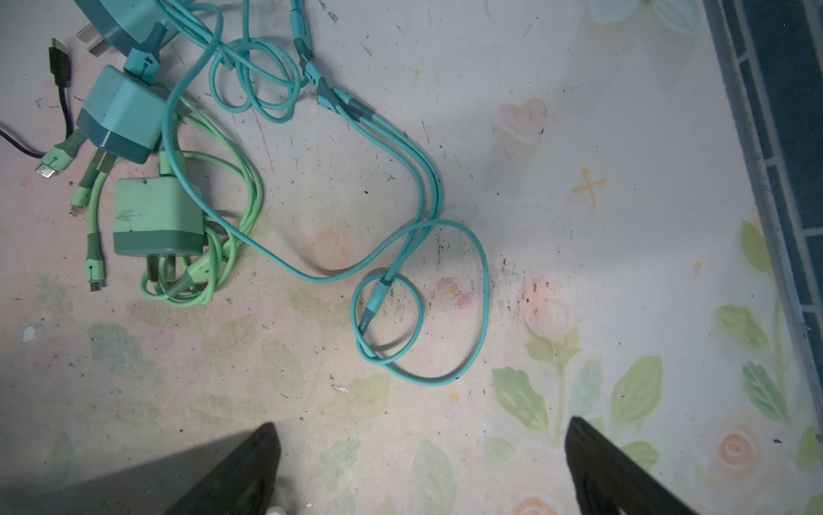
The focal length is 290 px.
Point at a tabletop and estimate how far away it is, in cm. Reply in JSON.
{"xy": [579, 267], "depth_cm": 21.1}
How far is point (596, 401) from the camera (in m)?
0.208
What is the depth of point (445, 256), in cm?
21.1
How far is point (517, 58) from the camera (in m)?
0.217
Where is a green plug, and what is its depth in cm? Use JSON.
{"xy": [155, 218], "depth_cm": 17.7}
